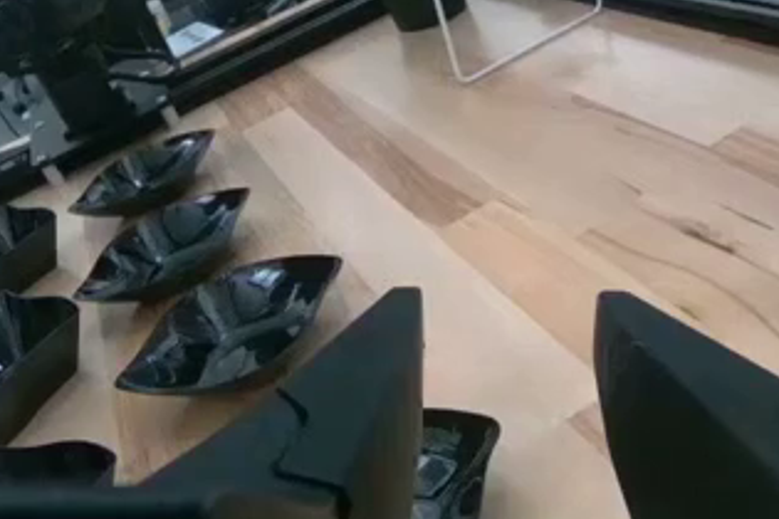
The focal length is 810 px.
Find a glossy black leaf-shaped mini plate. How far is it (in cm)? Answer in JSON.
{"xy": [221, 342], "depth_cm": 35.6}
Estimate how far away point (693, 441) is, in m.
0.075
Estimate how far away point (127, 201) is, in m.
0.517
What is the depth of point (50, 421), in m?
0.370
